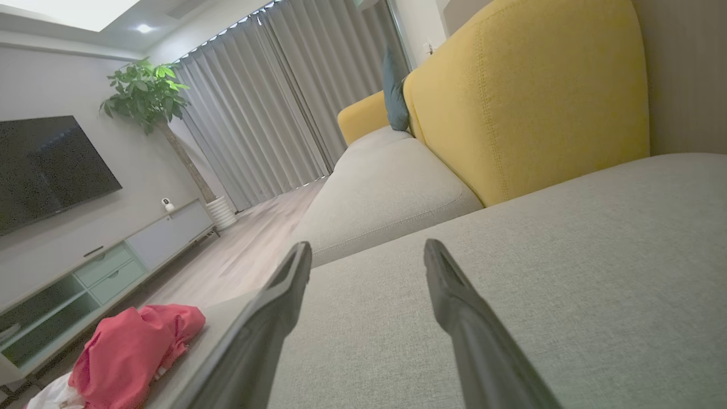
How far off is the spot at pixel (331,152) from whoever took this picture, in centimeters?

379.6

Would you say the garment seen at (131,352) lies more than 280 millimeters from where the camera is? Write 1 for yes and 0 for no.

1

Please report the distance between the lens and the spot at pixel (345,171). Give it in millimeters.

1411

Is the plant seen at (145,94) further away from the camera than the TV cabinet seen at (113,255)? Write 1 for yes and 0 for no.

1

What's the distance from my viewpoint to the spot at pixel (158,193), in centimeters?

304.9

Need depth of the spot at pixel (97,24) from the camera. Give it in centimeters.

254.5

